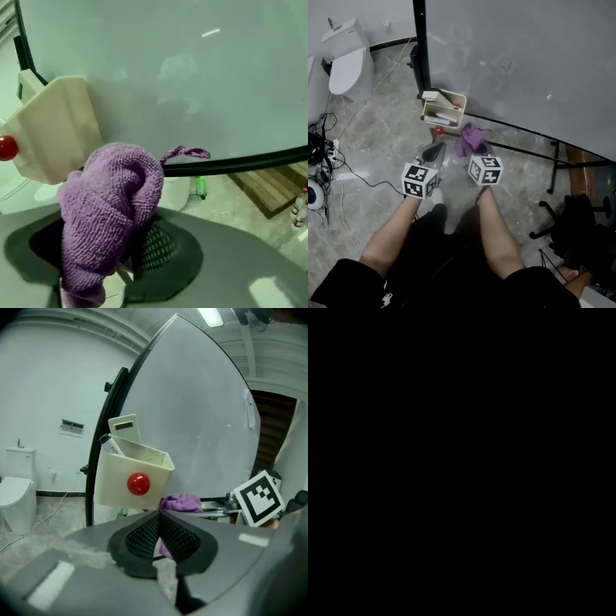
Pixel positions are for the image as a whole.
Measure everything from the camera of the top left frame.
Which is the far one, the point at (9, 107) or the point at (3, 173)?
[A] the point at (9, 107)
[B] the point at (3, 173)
B
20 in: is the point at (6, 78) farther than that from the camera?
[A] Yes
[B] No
A
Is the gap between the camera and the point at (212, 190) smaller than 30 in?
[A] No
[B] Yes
A
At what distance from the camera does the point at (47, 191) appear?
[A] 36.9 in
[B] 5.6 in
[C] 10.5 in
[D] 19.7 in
A
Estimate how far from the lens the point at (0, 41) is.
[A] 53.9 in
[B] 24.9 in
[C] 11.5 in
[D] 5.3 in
B
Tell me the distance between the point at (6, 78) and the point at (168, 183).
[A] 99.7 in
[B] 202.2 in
A
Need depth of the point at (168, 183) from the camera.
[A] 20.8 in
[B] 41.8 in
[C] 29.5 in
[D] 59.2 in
B
